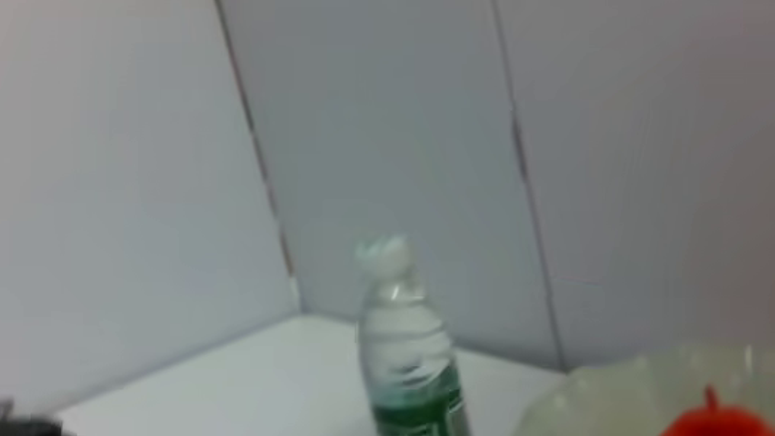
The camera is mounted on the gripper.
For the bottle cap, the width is 3.1 centimetres.
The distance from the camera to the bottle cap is 50.6 centimetres.
